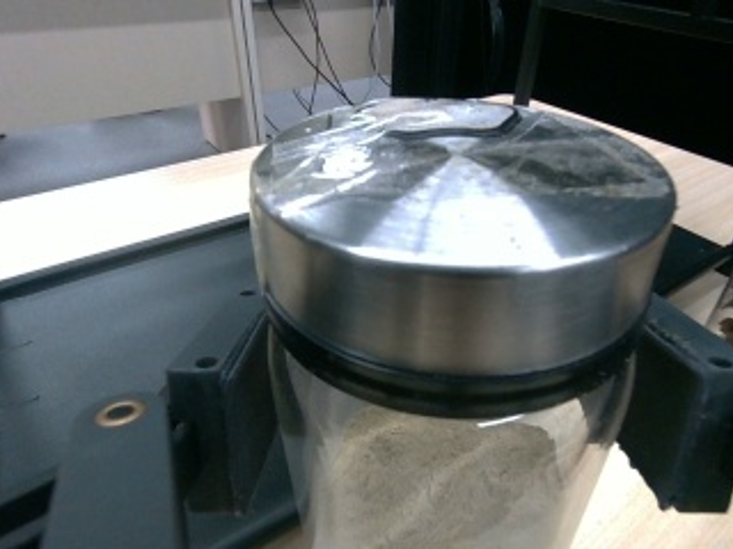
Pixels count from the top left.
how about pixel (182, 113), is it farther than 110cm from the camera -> yes
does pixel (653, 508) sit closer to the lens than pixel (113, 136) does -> yes
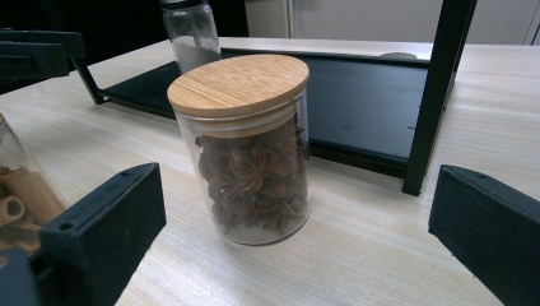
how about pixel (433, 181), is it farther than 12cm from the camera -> yes
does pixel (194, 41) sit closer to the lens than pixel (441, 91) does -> no
